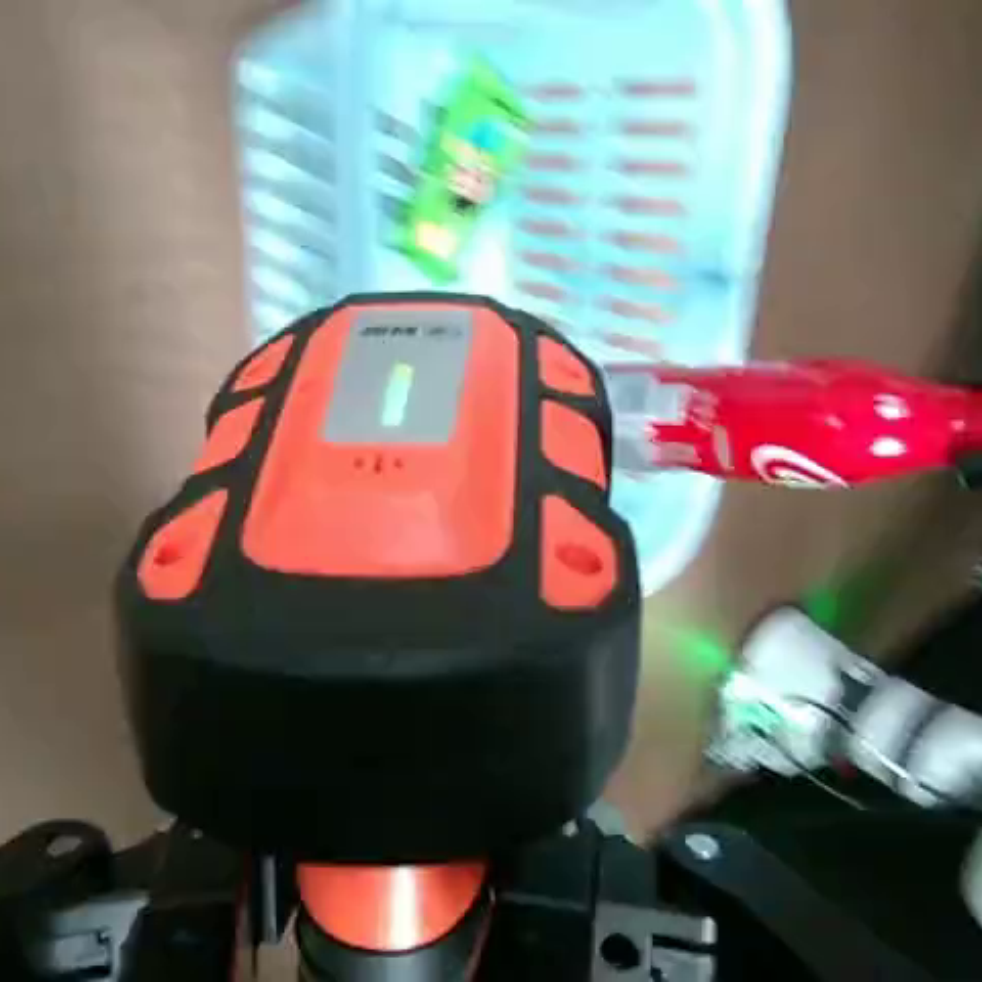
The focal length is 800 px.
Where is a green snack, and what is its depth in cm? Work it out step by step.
Location: (477, 142)
Opposite edges: (412, 261), (506, 86)
Span in the image = √((506 - 412)² + (261 - 86)²) = 199 px
True span ≈ 11.6 cm
Depth = focal length × true span / span in the image = 800 × 11.6 / 199 = 46.6 cm
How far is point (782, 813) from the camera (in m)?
0.985
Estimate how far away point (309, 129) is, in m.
0.398
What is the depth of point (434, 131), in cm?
45.3
